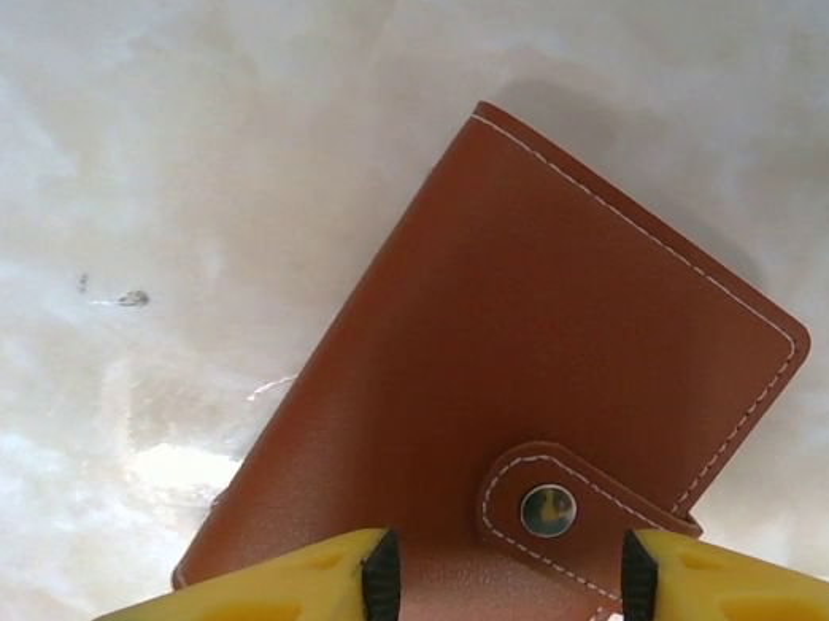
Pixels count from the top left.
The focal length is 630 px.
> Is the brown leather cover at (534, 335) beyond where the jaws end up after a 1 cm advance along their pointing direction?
yes
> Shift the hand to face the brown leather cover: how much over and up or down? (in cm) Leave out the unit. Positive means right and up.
+0.4, +2.4
